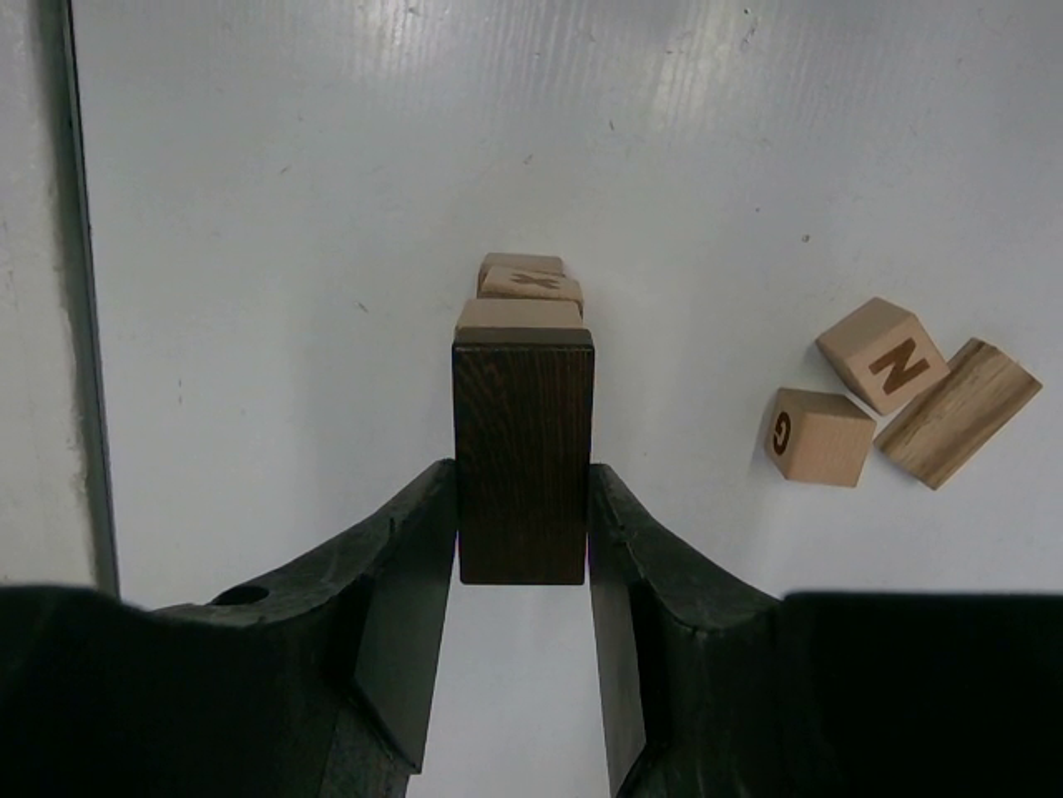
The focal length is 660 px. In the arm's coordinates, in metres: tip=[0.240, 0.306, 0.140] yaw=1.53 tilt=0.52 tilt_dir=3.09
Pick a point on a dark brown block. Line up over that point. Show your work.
Dark brown block: at (524, 436)
Where the gripper would land: (521, 476)
Gap right in the picture ~ 0.001 m
Gap up in the picture ~ 0.011 m
Picture right, in the arm's axes = (cos(yaw), sin(yaw)) = (cos(1.53), sin(1.53)) = (0.041, 0.999)
Picture up, in the arm's axes = (-sin(yaw), cos(yaw)) = (-0.999, 0.041)
Move = gap right * picture right + gap up * picture up = 0.001 * (0.041, 0.999) + 0.011 * (-0.999, 0.041) = (-0.011, 0.001) m
New position = tip + move = (0.240, 0.306) + (-0.011, 0.001) = (0.229, 0.307) m
Distance to move = sqrt((-0.011)**2 + 0.001**2) = 0.011 m
Lined up before moving (within 0.02 m)? 0.011 < 0.02, so yes
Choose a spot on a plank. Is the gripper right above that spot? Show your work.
Plank: at (960, 411)
Where the gripper would land: (521, 476)
Gap right in the picture ~ 0.174 m
Gap up in the picture ~ -0.031 m, ignoring height (the point only appears above the landing spot because of the viewpoint)
Picture right, in the arm's axes = (cos(yaw), sin(yaw)) = (cos(1.53), sin(1.53)) = (0.041, 0.999)
Picture up, in the arm's axes = (-sin(yaw), cos(yaw)) = (-0.999, 0.041)
Move = gap right * picture right + gap up * picture up = 0.174 * (0.041, 0.999) + (-0.031) * (-0.999, 0.041) = (0.038, 0.173) m
New position = tip + move = (0.240, 0.306) + (0.038, 0.173) = (0.278, 0.479) m
Distance to move = sqrt(0.038**2 + 0.173**2) = 0.177 m
Lined up (within 0.02 m)? 0.177 >= 0.02, so no
